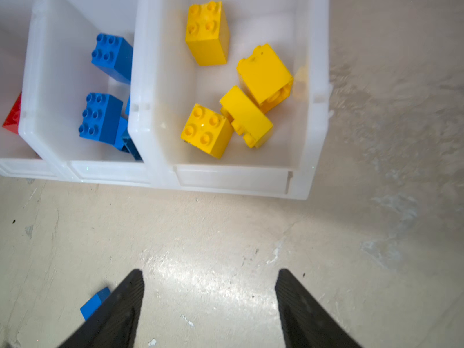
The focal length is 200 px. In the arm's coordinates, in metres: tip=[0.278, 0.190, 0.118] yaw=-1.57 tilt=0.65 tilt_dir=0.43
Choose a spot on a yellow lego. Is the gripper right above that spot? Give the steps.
Yellow lego: pixel (208, 34)
Spot straight below the gripper: (240, 238)
Gap right in the picture ≈ -0.016 m
Gap up in the picture ≈ 0.171 m
Picture right, in the arm's axes = (cos(yaw), sin(yaw)) = (cos(-1.57), sin(-1.57)) = (0.001, -1.000)
Picture up, in the arm's axes = (-sin(yaw), cos(yaw)) = (1.000, 0.001)
Move = gap right * picture right + gap up * picture up = -0.016 * (0.001, -1.000) + 0.171 * (1.000, 0.001) = (0.171, 0.016) m
New position = tip + move = (0.278, 0.190) + (0.171, 0.016) = (0.449, 0.206) m
Distance to move = sqrt(0.171^2 + 0.016^2) = 0.172 m
Lined up (within 0.02 m)? 0.172 >= 0.02, so no
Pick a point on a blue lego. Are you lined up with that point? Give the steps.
Blue lego: pixel (101, 112)
Spot straight below the gripper: (240, 238)
Gap right in the picture ≈ -0.135 m
Gap up in the picture ≈ 0.121 m
Picture right, in the arm's axes = (cos(yaw), sin(yaw)) = (cos(-1.57), sin(-1.57)) = (0.001, -1.000)
Picture up, in the arm's axes = (-sin(yaw), cos(yaw)) = (1.000, 0.001)
Move = gap right * picture right + gap up * picture up = -0.135 * (0.001, -1.000) + 0.121 * (1.000, 0.001) = (0.121, 0.135) m
New position = tip + move = (0.278, 0.190) + (0.121, 0.135) = (0.399, 0.325) m
Distance to move = sqrt(0.121^2 + 0.135^2) = 0.181 m
Lined up (within 0.02 m)? 0.181 >= 0.02, so no
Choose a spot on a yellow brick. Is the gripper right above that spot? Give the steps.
Yellow brick: pixel (264, 75)
Spot straight below the gripper: (240, 238)
Gap right in the picture ≈ 0.029 m
Gap up in the picture ≈ 0.132 m
Picture right, in the arm's axes = (cos(yaw), sin(yaw)) = (cos(-1.57), sin(-1.57)) = (0.001, -1.000)
Picture up, in the arm's axes = (-sin(yaw), cos(yaw)) = (1.000, 0.001)
Move = gap right * picture right + gap up * picture up = 0.029 * (0.001, -1.000) + 0.132 * (1.000, 0.001) = (0.132, -0.029) m
New position = tip + move = (0.278, 0.190) + (0.132, -0.029) = (0.410, 0.161) m
Distance to move = sqrt(0.132^2 + (-0.029)^2) = 0.135 m
Lined up (within 0.02 m)? 0.135 >= 0.02, so no
